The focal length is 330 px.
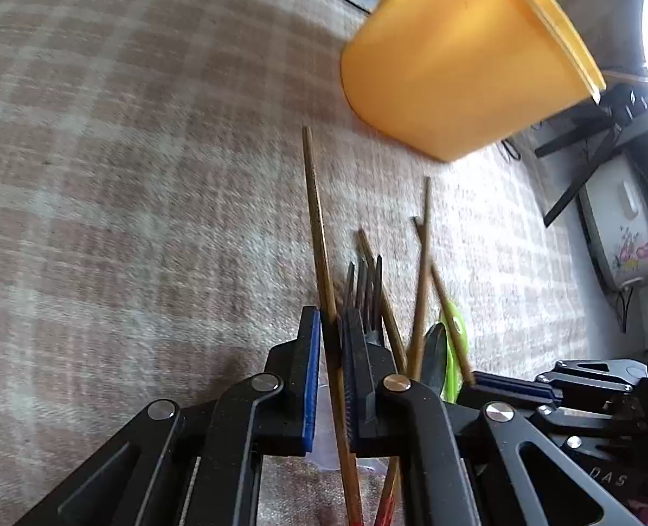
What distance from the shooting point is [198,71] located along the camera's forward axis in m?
0.14

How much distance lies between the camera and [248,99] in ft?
0.52

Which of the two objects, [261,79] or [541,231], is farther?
[541,231]

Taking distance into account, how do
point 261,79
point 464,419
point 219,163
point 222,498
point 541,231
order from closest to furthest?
point 222,498 → point 464,419 → point 219,163 → point 261,79 → point 541,231

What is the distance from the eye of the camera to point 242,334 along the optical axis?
0.13 meters

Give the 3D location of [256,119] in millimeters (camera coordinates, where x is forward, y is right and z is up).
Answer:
(157, -35, 73)

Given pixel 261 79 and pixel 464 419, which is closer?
pixel 464 419

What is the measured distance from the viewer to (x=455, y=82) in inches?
6.01

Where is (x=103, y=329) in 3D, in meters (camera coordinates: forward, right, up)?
(0.100, -0.079, -0.025)

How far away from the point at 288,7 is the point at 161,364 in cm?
24.8

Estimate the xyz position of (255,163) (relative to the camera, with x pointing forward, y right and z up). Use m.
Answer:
(0.151, -0.033, 0.047)

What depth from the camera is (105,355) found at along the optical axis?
9.8 centimetres

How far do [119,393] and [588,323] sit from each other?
53.7 cm

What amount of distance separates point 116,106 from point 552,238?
1.469 feet

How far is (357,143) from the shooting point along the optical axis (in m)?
0.19

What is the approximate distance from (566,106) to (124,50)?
26.2 centimetres

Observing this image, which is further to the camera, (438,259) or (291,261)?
(438,259)

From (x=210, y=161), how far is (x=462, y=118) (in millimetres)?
152

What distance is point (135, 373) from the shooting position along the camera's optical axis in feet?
0.34

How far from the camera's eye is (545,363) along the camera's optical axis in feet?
0.86

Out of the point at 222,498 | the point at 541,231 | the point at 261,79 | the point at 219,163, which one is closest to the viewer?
the point at 222,498

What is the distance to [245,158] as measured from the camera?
0.488ft

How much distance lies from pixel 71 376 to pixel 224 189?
101mm
